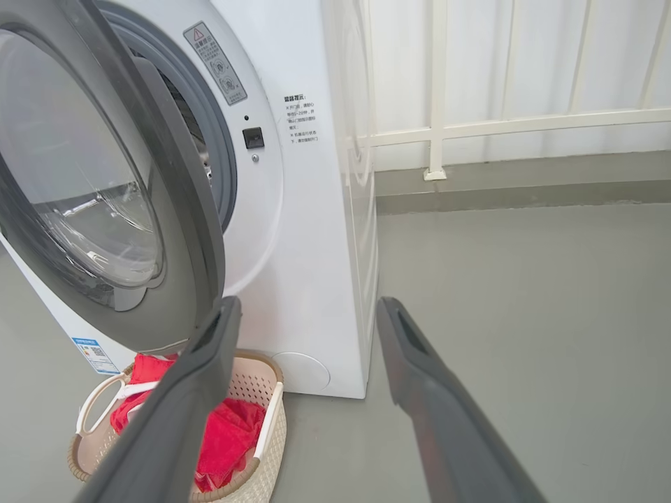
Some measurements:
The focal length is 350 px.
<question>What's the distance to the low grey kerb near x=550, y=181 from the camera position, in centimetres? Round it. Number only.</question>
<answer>115</answer>
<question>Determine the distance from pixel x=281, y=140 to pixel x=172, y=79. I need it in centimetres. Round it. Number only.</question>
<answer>14</answer>
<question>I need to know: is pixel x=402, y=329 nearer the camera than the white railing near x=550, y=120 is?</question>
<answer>yes</answer>
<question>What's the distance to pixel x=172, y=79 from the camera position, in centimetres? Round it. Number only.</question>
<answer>37</answer>
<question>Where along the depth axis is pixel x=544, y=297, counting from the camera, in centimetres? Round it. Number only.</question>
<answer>80</answer>
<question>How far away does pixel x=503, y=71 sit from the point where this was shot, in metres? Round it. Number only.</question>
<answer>1.16</answer>
